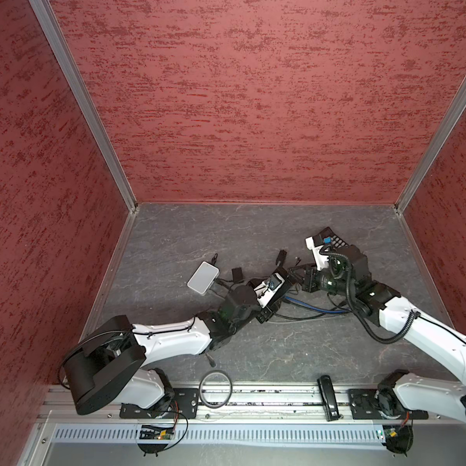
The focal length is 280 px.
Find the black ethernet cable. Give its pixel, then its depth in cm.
(219, 280), 98.0 cm
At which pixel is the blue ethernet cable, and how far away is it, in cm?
(296, 301), 94.7 cm
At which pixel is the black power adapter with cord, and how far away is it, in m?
(237, 273), 1.007 m
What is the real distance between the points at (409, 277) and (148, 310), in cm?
92.2
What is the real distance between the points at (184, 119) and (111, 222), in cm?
49.7
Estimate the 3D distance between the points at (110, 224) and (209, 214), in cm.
39.0
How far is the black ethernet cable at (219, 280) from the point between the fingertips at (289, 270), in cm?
29.2
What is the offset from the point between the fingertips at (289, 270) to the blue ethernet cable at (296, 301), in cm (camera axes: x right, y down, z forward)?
4.3, 12.7, 14.9
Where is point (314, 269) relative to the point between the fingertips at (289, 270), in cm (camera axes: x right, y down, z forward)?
5.3, -1.4, -9.2
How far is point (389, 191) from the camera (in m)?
1.227
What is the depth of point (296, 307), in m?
0.937
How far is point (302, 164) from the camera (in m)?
1.102
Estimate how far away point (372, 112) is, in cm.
94.8
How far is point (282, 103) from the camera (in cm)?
91.7
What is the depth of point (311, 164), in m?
1.104
